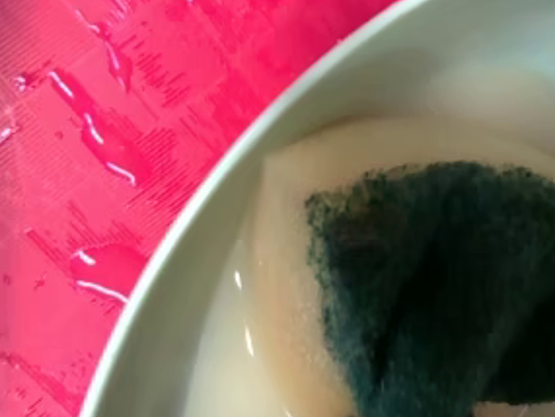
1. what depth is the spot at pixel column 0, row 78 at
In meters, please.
0.093 meters
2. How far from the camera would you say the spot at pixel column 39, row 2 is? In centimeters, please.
9.1 centimeters
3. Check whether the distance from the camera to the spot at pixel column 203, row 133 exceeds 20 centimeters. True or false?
false
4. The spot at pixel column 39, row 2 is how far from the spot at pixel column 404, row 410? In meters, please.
0.071 meters
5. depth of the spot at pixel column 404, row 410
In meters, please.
0.075 meters
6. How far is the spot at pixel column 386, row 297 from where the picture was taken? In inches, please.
3.1 inches
